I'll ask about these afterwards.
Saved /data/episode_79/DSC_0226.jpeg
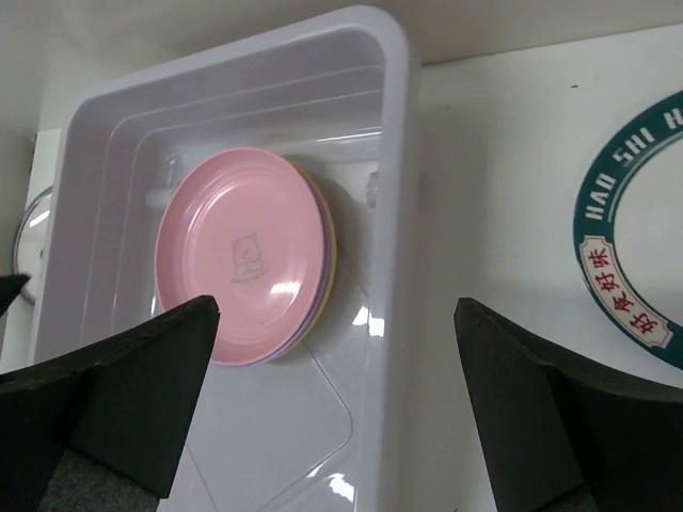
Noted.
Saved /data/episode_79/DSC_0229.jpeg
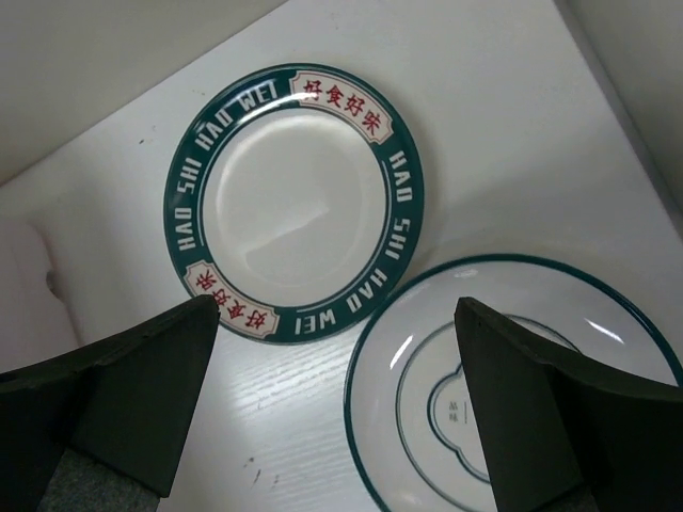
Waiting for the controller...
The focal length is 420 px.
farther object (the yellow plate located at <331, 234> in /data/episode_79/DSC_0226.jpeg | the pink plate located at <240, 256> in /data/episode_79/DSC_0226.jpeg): pink plate
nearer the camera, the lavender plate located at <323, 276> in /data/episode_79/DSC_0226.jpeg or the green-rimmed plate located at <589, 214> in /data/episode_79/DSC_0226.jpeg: green-rimmed plate
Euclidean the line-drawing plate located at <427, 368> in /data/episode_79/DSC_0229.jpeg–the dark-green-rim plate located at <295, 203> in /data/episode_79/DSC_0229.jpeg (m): 0.134
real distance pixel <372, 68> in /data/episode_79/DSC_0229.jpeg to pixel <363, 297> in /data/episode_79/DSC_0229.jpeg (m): 0.147
